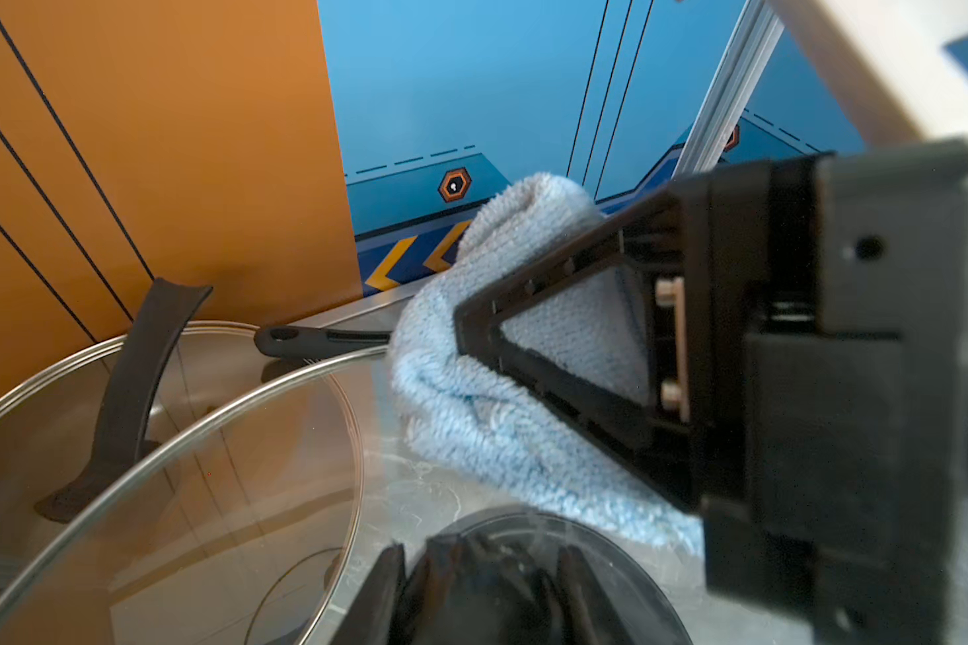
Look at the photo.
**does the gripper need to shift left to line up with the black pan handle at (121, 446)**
yes

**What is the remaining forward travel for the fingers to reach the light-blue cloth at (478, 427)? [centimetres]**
4.1 centimetres

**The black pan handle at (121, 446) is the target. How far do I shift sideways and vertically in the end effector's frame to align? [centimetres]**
left 23.0 centimetres; down 10.6 centimetres

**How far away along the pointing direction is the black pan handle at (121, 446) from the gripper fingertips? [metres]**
0.155 metres

